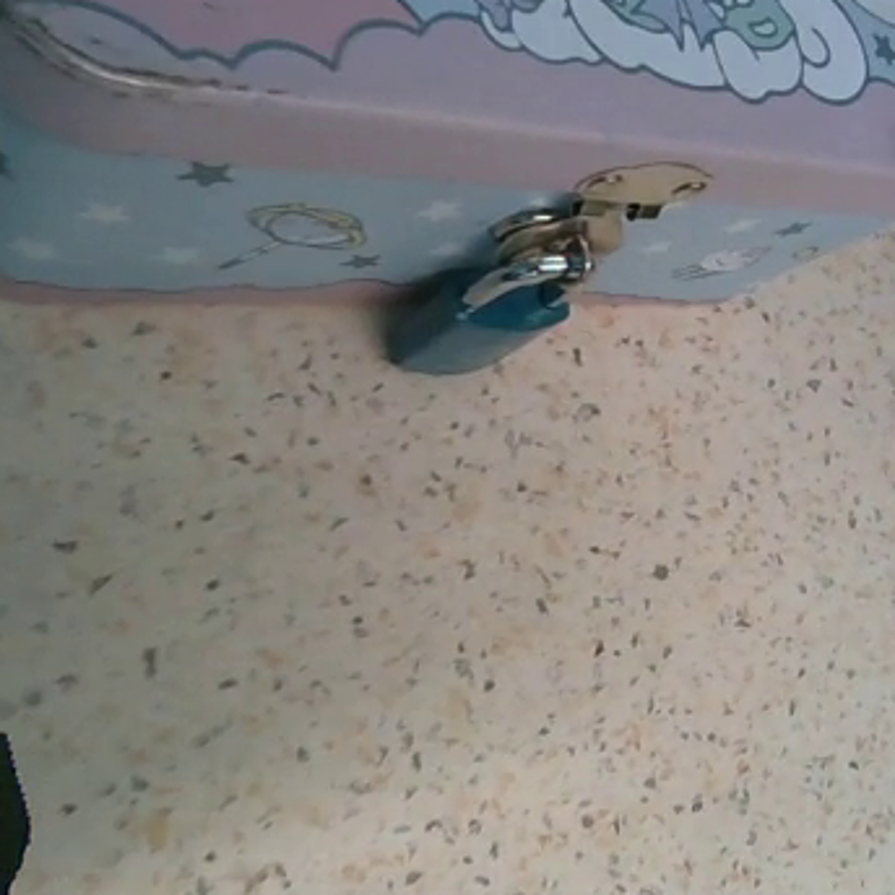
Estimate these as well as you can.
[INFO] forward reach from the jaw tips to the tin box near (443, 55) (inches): 2
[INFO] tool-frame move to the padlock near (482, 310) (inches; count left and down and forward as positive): [0, 0, 4]
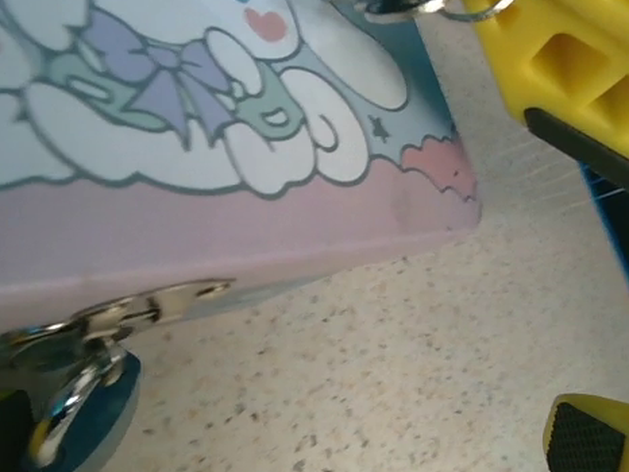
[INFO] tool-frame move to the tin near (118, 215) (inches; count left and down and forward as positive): [1, -2, -1]
